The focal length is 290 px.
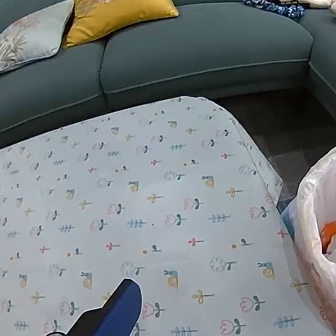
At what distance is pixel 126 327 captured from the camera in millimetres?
100

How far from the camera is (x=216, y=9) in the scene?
0.97 metres

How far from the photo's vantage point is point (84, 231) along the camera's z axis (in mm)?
343

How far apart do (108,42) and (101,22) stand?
0.306 feet

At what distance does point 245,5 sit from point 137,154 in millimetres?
948

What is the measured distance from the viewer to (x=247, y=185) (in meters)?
0.34

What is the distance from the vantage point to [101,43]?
955 millimetres

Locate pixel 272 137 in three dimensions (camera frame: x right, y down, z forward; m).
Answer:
(0.393, -0.123, 1.046)

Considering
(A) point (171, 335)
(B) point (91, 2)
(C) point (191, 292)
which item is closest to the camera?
(A) point (171, 335)

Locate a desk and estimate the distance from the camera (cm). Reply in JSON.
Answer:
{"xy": [92, 221], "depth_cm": 35.1}

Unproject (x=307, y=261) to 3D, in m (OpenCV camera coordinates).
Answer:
(0.137, 0.093, 0.252)

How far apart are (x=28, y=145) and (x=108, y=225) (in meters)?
0.28

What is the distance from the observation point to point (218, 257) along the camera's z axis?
285mm

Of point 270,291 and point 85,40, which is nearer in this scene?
point 270,291

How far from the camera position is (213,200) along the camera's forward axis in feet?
1.11

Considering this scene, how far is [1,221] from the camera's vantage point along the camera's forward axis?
386 millimetres

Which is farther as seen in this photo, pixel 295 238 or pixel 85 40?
pixel 85 40

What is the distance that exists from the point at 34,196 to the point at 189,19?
0.80 metres
